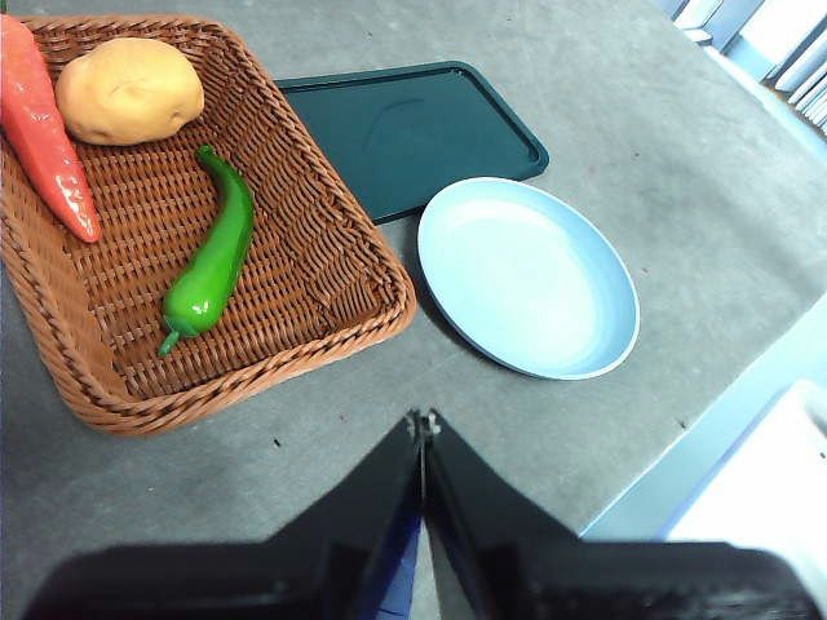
Which edge of the tan potato, right or left as the camera sees it, should a person grab to hold it at the end farthest from the gripper? Left.
Suppose the orange carrot were carried across to the other side of the gripper. Would the gripper then be to the left of it, as the camera sees it? Yes.
If the orange carrot were slid straight toward the long glossy green pepper near 211,257, would it move right or left across the image? Right.
If the arm jogs its gripper a bit to the left in the camera image, does that move it toward or away from the tan potato? Toward.
Which side border of the image, right or left, has more space between it and the long glossy green pepper near 211,257? Right.
